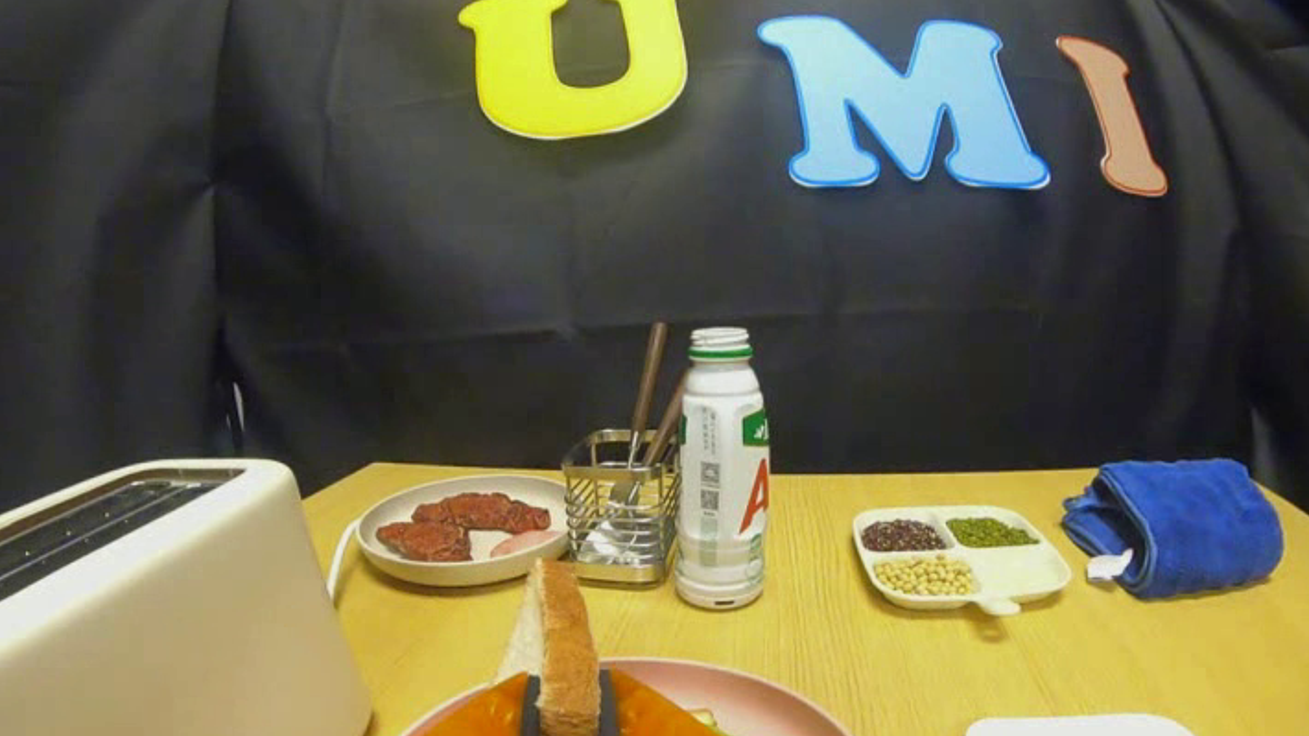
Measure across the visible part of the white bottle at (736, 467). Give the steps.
Physical size ≈ 5.6 cm
Edges: (680, 465), (770, 469)
Apparent size = sqrt((770 - 680)^2 + (469 - 465)^2) = 90 px
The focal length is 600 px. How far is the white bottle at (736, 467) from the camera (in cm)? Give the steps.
Depth = focal length * physical size / apparent size = 600 * 5.6 / 90 = 37.3 cm
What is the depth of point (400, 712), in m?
0.285
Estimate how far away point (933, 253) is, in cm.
58.8
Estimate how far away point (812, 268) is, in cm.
63.4
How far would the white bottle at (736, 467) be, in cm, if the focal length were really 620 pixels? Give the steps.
Depth = focal length * physical size / apparent size = 620 * 5.6 / 90 = 38.6 cm
